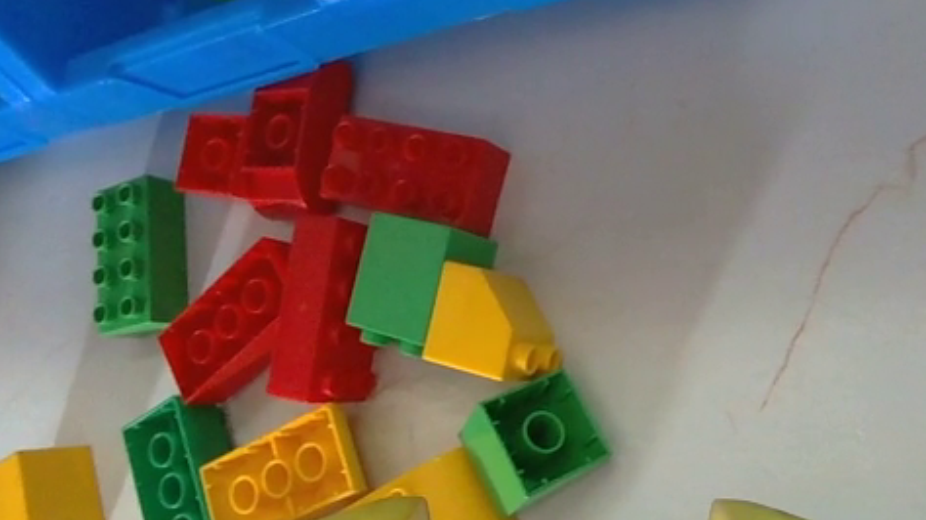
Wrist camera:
- If you removed whichever of the small green brick at (409, 251) or the yellow lego at (36, 499) is further left in the image, which would remain?
- the small green brick
- Swinging the camera to the left, is the yellow lego at (36, 499) lost from view later or earlier than the middle of the current shot?
- later
- If paint floods the photo upward from the bottom, does the small green brick at (409, 251) stay clear of it longer than the yellow lego at (36, 499)?
- yes
